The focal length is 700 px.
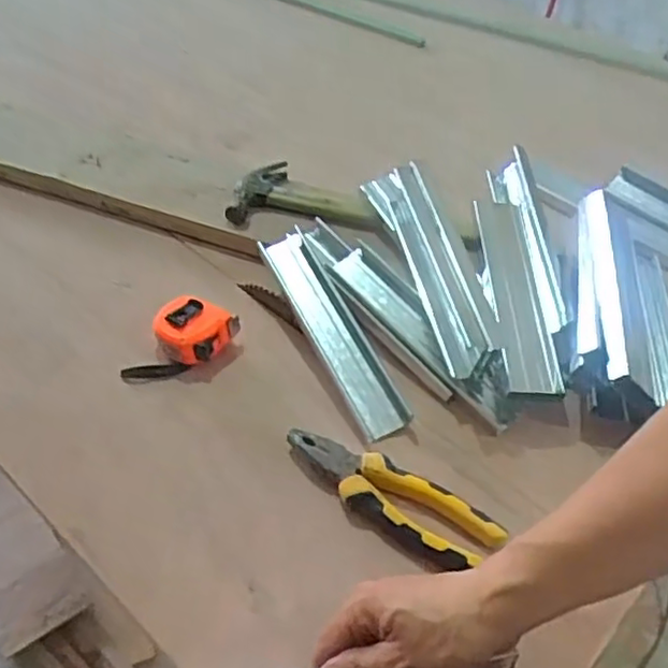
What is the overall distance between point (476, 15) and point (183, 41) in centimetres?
48.8

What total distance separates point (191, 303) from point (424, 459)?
10.37 inches

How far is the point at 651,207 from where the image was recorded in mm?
855

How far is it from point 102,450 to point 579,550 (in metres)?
0.397

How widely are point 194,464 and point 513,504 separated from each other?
273 mm

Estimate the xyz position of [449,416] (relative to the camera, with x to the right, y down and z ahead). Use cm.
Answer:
(10.6, 7.5, 64.4)

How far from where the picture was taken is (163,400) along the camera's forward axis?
2.115 feet

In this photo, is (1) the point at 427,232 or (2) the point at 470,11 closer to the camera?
(1) the point at 427,232

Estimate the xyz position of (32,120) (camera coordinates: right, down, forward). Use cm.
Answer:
(-38.0, -26.9, 88.8)

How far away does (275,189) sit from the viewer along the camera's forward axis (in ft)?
2.592

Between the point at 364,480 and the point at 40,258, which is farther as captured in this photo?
the point at 40,258

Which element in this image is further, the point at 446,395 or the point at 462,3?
the point at 462,3

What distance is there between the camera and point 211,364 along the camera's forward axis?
2.210 ft

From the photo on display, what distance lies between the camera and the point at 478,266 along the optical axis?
73.8 cm

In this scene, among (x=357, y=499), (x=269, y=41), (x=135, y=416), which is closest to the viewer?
(x=357, y=499)

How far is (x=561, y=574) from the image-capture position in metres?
0.397

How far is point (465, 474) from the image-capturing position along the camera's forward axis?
0.609m

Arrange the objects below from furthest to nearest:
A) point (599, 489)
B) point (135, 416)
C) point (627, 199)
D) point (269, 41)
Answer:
1. point (269, 41)
2. point (627, 199)
3. point (135, 416)
4. point (599, 489)

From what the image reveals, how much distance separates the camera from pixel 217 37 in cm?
114.5

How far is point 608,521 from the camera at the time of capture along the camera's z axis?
383 mm

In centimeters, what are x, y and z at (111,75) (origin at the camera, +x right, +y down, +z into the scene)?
(-32.4, -37.5, 102.3)

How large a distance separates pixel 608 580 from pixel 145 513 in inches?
14.16

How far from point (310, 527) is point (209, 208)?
0.386 metres
